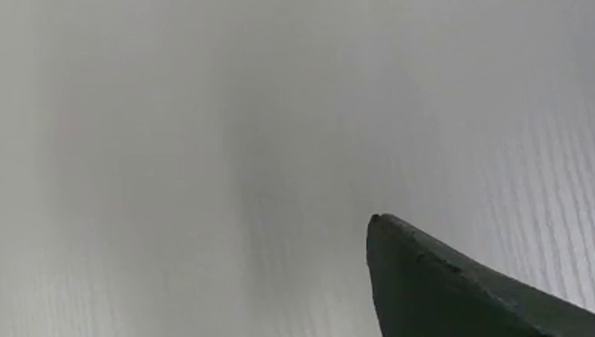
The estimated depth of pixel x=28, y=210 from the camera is 29 cm.
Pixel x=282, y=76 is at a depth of 27 cm.
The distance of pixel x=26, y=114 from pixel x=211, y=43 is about 10 cm.
